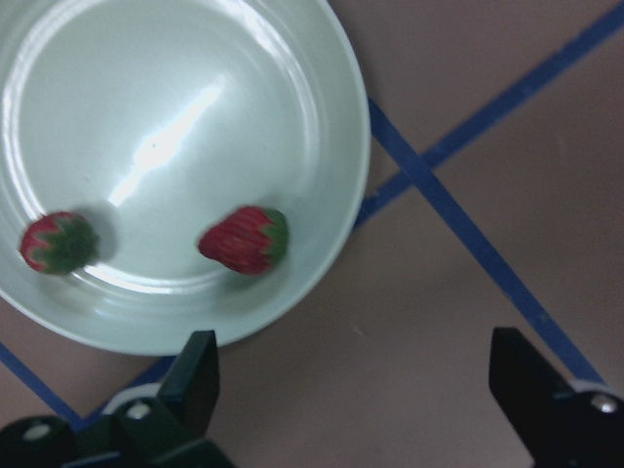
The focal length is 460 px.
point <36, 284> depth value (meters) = 0.222
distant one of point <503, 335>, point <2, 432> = point <503, 335>
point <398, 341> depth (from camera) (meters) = 0.233
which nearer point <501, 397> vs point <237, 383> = point <501, 397>
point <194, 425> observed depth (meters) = 0.118
